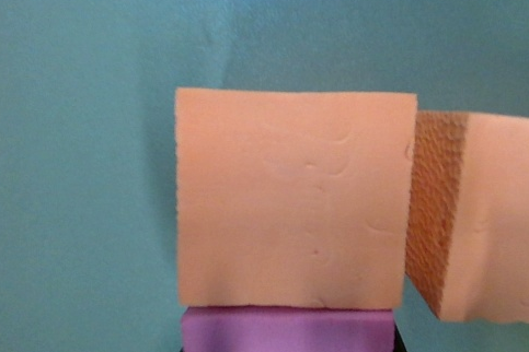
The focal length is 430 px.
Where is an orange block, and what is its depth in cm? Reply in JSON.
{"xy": [295, 180], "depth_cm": 10.1}
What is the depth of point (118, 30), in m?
0.157
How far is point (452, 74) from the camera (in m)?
0.167
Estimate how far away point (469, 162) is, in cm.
10.9
